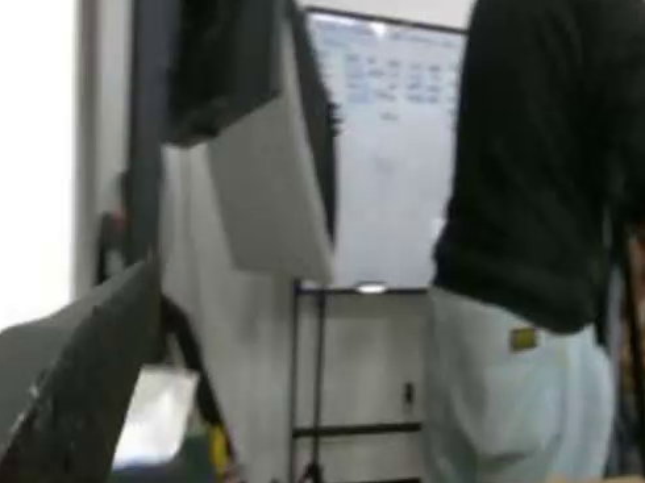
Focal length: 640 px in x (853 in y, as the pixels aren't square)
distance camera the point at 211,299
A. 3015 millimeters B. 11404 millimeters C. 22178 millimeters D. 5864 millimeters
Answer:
A. 3015 millimeters
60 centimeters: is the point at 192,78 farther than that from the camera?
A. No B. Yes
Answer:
B. Yes
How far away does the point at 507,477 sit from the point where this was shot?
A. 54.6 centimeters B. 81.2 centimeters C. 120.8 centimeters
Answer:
C. 120.8 centimeters
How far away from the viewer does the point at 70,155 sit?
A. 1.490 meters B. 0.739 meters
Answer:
B. 0.739 meters
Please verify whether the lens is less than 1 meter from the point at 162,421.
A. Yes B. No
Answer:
A. Yes
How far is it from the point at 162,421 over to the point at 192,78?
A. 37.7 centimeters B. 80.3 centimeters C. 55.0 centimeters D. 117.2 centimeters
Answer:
A. 37.7 centimeters
